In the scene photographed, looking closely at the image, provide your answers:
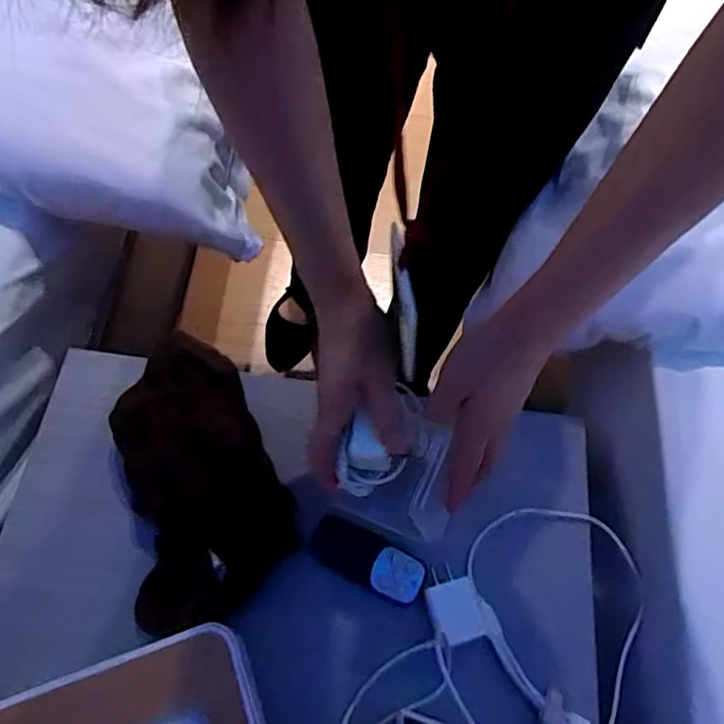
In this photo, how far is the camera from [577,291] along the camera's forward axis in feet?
1.161

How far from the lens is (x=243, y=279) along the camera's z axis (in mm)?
1175

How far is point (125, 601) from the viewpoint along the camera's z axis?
1.526 ft

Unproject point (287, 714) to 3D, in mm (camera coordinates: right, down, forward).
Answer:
(-55, 260, 434)

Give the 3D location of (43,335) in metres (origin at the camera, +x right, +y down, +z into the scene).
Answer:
(-0.321, -0.027, 0.592)

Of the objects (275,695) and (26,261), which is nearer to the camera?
(275,695)

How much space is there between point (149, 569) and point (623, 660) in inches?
15.55

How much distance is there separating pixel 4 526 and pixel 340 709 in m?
0.315

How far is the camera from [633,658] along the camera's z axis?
0.484 m

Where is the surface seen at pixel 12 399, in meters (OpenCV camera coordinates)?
(-0.312, 0.033, 0.526)

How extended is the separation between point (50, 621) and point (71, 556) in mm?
51

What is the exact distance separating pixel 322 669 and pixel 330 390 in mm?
221

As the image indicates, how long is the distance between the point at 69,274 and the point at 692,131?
0.587 metres

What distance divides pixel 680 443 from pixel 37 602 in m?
0.539

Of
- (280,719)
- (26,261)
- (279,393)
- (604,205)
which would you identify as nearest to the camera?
(604,205)

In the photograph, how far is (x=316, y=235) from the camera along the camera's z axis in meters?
0.387

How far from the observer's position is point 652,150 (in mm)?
334

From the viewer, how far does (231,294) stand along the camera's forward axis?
116.8 cm

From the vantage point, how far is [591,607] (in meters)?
0.496

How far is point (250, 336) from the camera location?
3.697ft

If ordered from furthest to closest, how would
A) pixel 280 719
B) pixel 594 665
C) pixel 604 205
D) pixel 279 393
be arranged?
pixel 279 393 > pixel 594 665 > pixel 280 719 > pixel 604 205

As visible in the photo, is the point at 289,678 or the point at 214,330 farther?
the point at 214,330

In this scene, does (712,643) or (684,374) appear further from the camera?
(684,374)
